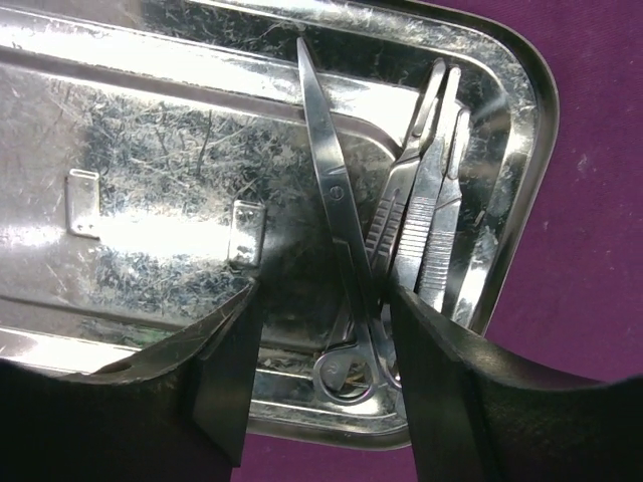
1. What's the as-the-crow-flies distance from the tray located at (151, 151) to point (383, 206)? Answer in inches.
3.2 inches
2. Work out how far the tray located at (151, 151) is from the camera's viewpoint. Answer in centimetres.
13.2 centimetres
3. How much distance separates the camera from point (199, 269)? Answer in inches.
5.8 inches
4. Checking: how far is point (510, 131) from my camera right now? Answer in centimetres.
12.9 centimetres
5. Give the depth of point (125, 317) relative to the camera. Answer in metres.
0.154 metres
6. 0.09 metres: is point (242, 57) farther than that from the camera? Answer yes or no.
yes
